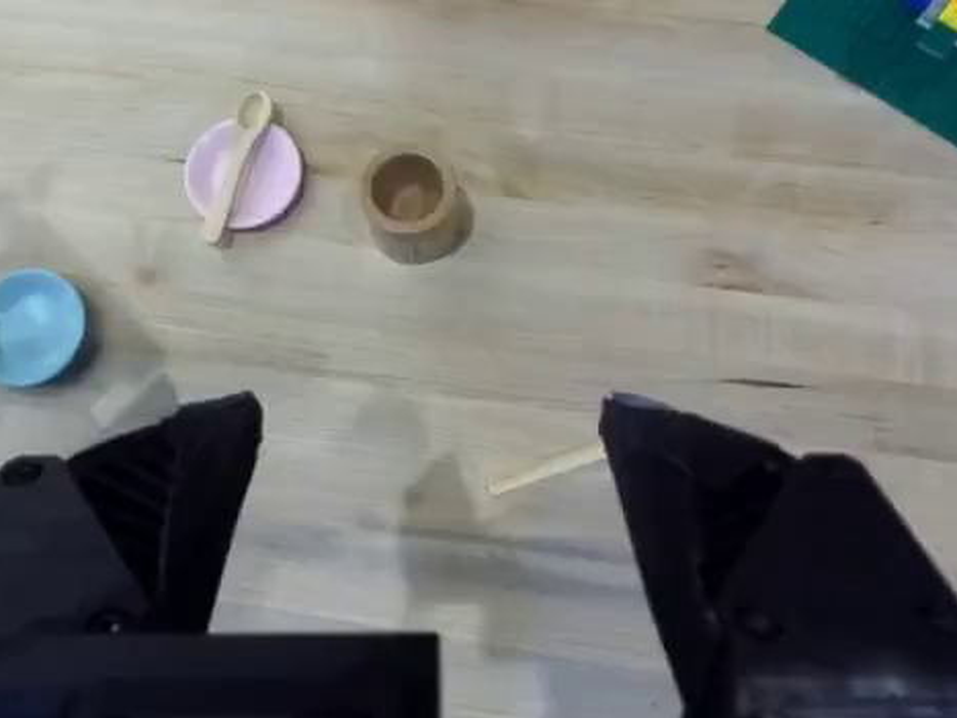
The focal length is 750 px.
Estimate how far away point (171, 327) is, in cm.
49.6
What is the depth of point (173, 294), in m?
0.50
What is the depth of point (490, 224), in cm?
49.6
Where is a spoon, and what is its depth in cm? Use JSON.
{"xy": [257, 105], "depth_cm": 51.1}
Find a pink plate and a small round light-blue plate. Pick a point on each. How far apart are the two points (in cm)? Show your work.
Pink plate: at (275, 175), depth ≈ 50.4 cm
Small round light-blue plate: at (29, 310), depth ≈ 49.9 cm
Difference in the image plane ≈ 18.7 cm
Depth difference = 50.4 - 49.9 = 0.5 cm
Distance = sqrt(difference in the image plane^2 + depth difference^2) = sqrt(18.7^2 + 0.5^2) = 18.7 cm
